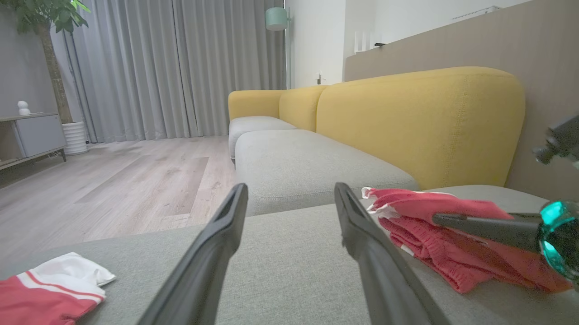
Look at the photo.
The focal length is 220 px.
**What is the Euclidean distance between point (267, 90) and point (371, 247)? [cm] Roughly is fine. Tell me briefly.**
As the crow flies, point (267, 90) to point (371, 247) is 289 cm.

**What is the Euclidean distance between point (88, 62) and point (528, 197)? [cm] Roughly is fine. Tell me briefly.**
As the crow flies, point (88, 62) to point (528, 197) is 421 cm.

**What is the Euclidean distance between point (354, 42) and point (495, 162)? [cm] Roughly is fine. Tell me briefly.**
As the crow flies, point (354, 42) to point (495, 162) is 147 cm.

**quick q: point (88, 62) under 700 cm from the cam? (yes/no)**
yes

**Report the depth value at point (371, 247). [cm] Roughly is fine. Tell me briefly.**
Measured from the camera, point (371, 247) is 8 cm away.

